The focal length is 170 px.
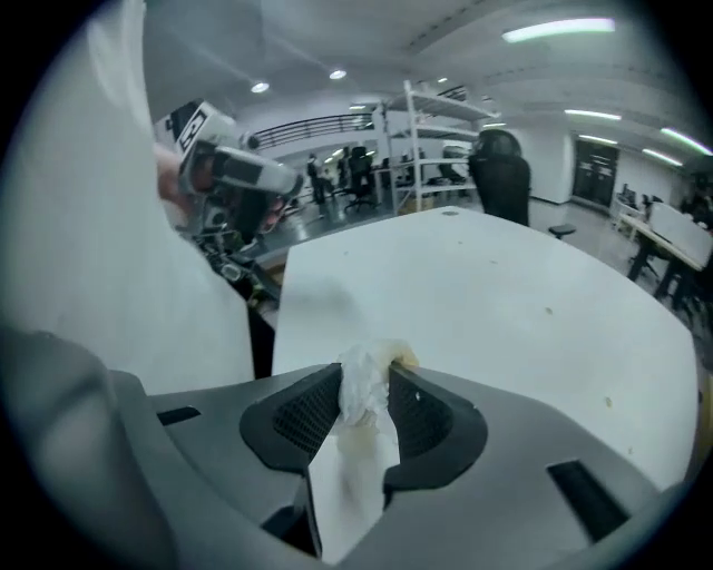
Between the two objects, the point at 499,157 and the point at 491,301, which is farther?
the point at 499,157

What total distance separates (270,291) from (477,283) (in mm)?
1586

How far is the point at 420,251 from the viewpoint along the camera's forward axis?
315mm

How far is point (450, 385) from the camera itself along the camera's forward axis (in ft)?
0.22

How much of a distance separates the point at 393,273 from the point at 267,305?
5.856 ft

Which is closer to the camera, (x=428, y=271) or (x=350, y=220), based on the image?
(x=428, y=271)

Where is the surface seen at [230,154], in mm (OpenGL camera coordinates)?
(-121, 117, -105)

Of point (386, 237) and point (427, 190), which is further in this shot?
point (427, 190)

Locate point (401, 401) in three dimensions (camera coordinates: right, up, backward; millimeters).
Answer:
(21, -66, -82)

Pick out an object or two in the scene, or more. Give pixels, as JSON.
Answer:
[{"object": "crumpled tissue", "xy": [360, 429]}]

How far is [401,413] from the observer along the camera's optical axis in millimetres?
81

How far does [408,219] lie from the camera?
19.41 inches

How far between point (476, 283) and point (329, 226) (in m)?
2.93

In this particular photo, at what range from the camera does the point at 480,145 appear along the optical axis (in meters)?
0.63

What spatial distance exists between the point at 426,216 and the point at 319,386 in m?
0.54

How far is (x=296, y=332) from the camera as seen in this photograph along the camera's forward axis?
0.20 meters

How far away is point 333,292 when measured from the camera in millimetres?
256

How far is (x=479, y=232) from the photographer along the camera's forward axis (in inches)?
13.60
